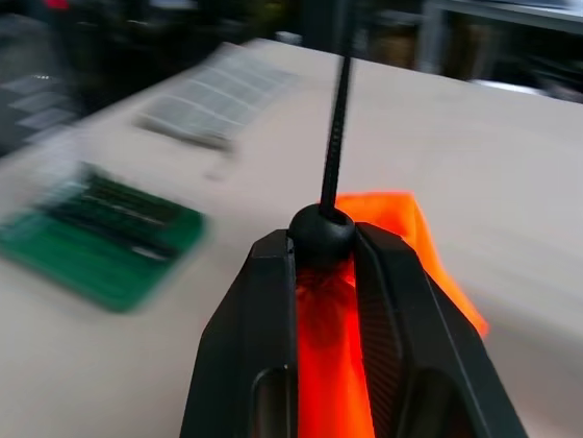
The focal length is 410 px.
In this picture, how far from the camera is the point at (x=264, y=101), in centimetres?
51.0 centimetres.

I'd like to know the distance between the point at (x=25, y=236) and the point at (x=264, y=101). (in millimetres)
308 millimetres.

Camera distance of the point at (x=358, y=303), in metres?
0.090 metres.

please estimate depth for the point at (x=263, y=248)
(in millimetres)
88 millimetres.

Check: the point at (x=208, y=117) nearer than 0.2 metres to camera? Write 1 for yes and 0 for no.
0

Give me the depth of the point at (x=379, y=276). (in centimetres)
7.6 centimetres.

